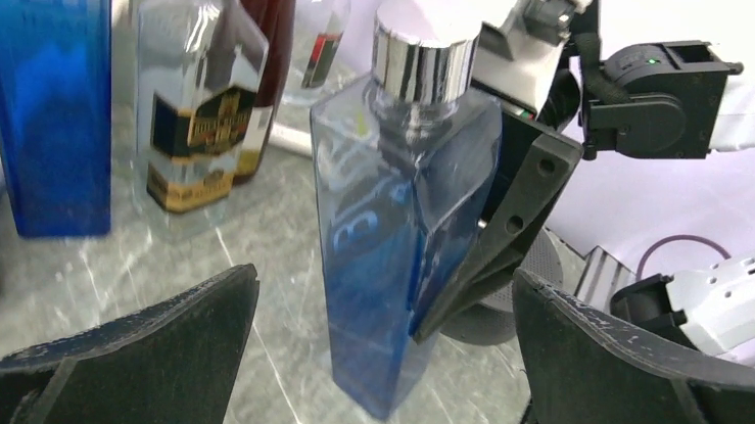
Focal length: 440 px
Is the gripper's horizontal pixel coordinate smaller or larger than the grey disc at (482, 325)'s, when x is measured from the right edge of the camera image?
Larger.
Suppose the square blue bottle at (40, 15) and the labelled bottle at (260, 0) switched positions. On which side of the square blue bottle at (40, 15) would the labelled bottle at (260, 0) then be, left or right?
Left.
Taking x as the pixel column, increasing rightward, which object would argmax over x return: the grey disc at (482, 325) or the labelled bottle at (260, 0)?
The grey disc.
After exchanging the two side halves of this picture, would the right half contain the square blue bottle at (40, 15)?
Yes.
